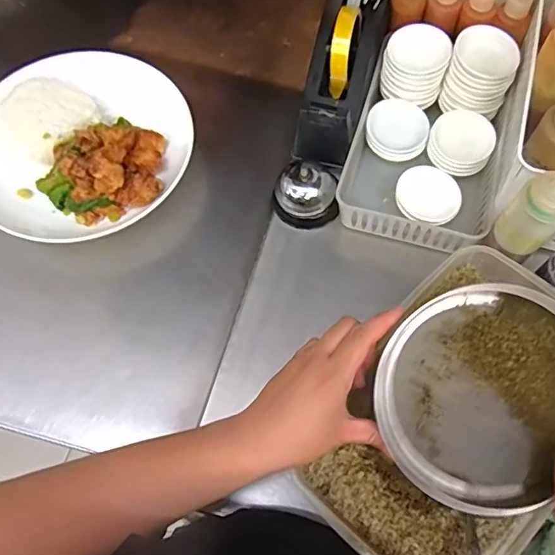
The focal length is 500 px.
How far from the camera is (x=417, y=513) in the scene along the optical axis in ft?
1.302

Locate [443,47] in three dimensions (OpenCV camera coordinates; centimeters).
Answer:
(19.0, -26.0, 55.9)

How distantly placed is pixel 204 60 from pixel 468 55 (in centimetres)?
35.6

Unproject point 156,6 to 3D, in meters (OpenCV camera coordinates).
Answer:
(-0.165, -0.378, 0.736)

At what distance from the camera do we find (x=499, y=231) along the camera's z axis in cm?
48.4

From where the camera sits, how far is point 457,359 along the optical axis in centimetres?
40.3

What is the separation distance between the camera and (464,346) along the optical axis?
402 millimetres

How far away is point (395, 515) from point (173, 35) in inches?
26.43

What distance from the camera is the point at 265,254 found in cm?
57.0

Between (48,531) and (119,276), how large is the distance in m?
0.306

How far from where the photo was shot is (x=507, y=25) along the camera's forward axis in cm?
55.9

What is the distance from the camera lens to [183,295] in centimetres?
56.2

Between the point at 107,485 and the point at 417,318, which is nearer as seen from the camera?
the point at 107,485

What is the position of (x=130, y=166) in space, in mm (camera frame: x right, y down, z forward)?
(-164, -124, 592)

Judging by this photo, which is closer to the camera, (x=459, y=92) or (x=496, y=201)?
(x=496, y=201)

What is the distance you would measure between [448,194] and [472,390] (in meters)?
0.241

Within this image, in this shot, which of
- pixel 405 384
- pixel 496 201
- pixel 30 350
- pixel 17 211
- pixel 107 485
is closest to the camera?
pixel 107 485

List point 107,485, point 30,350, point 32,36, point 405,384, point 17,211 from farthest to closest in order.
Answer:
point 32,36 > point 17,211 > point 30,350 > point 405,384 > point 107,485

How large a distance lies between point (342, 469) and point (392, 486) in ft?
0.151

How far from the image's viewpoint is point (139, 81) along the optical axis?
2.092 ft

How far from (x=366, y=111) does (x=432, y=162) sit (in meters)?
0.098

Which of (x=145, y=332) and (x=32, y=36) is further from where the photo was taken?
(x=32, y=36)

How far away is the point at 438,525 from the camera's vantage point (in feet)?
1.288
